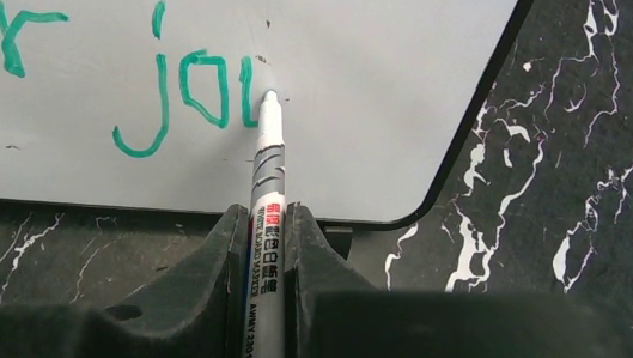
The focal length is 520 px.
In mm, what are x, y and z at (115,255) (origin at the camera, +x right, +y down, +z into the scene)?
(-93, 35, 236)

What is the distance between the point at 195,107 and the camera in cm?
19.2

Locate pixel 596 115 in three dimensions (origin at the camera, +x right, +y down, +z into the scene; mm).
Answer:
(180, -41, 338)

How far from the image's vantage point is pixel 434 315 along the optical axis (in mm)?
33

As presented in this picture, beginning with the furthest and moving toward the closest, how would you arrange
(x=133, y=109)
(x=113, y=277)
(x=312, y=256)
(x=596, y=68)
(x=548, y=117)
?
(x=596, y=68)
(x=548, y=117)
(x=113, y=277)
(x=133, y=109)
(x=312, y=256)

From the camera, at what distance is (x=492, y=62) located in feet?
0.660

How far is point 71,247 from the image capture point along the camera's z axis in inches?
9.13

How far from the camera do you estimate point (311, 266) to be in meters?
0.099

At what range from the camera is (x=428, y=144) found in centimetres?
22.3

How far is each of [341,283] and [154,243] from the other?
0.173 metres

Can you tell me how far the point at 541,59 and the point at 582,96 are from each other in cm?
3.5

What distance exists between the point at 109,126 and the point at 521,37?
0.268m

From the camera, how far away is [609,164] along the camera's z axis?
12.98 inches

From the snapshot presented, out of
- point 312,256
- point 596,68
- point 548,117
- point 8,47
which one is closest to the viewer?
point 312,256

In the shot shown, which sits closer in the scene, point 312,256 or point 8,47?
point 312,256

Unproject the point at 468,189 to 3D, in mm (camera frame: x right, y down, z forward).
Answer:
(85, 6, 297)

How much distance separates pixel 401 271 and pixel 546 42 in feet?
0.619

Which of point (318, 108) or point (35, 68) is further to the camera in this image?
point (318, 108)

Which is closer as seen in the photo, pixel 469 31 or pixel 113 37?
pixel 113 37

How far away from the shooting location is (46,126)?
186mm

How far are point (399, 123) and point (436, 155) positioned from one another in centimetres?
2.6

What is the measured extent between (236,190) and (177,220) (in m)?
0.044

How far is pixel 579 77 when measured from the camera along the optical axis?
34.3 cm
